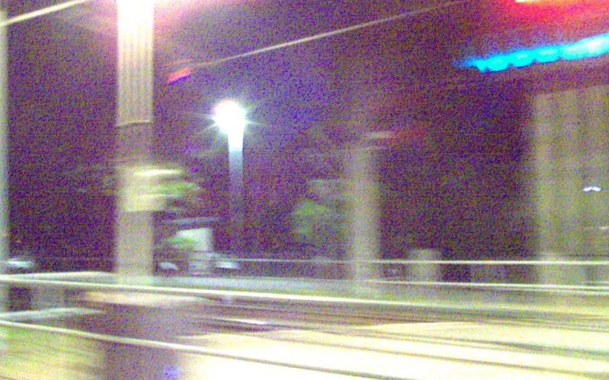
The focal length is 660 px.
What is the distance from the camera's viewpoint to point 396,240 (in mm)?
22756

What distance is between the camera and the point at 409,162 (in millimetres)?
23245

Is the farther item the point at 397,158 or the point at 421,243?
the point at 397,158

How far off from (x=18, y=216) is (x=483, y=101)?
884 inches

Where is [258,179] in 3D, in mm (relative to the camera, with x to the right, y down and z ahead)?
(-3143, -667, 44566)

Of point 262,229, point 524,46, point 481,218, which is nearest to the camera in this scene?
point 524,46

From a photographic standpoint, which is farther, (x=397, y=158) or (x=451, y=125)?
(x=397, y=158)

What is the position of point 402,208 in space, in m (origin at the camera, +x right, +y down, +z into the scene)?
(3.04, 0.60, 21.85)

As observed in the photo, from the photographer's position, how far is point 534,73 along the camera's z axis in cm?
1387

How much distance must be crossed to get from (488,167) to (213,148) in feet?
39.3

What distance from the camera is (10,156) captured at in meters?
36.0

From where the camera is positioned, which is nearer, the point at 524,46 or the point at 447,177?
the point at 524,46

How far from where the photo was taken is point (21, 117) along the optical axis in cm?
3669

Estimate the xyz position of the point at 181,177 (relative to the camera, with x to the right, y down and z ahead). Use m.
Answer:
(-5.42, -0.58, 28.84)

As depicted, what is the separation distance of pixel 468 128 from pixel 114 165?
46.5ft

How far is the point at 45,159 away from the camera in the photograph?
1370 inches

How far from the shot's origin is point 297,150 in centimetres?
4369

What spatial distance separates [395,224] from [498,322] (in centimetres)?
1178

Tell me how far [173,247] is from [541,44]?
2440 cm

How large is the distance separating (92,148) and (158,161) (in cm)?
303

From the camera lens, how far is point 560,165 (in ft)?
113

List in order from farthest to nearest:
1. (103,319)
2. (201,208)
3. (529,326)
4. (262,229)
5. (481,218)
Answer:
(262,229), (201,208), (481,218), (103,319), (529,326)

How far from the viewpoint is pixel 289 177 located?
43202 millimetres
